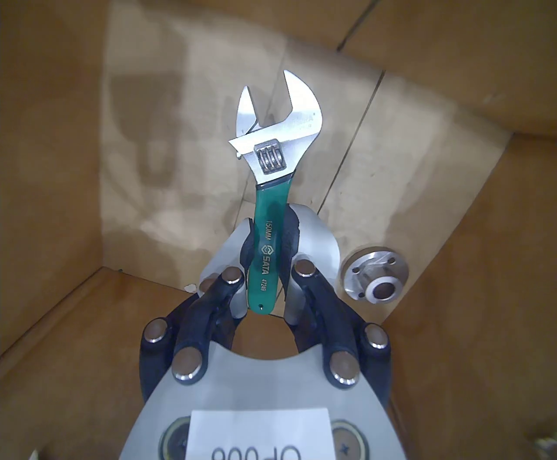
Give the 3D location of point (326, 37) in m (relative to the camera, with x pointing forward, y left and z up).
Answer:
(0.105, -0.031, 0.101)

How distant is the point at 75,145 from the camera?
131 mm

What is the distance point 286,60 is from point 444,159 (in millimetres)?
129

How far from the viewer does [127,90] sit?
0.132 meters

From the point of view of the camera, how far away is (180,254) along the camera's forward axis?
0.622 ft

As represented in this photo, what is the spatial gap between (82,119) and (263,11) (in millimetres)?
129

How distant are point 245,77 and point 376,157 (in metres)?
0.103

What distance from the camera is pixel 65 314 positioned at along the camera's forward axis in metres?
0.154

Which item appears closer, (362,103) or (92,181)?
(362,103)

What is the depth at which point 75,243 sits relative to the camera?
15.6cm

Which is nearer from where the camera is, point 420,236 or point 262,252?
point 262,252

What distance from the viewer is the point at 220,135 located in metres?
0.143

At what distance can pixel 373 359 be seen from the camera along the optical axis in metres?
0.063

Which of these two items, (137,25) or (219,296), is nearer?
(219,296)

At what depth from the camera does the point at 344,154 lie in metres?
0.144

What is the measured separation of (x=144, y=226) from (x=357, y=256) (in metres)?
0.184

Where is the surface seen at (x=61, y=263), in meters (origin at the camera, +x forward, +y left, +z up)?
(0.148, 0.153, -0.027)
